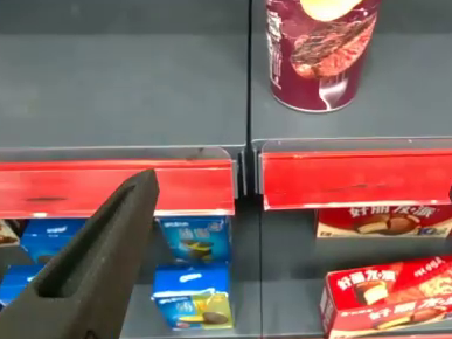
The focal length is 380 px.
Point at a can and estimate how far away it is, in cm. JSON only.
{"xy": [321, 15], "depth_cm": 21.2}
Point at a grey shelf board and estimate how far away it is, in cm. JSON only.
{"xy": [75, 67], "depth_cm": 30.3}
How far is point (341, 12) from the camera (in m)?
0.210
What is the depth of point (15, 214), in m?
0.262
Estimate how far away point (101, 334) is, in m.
0.082
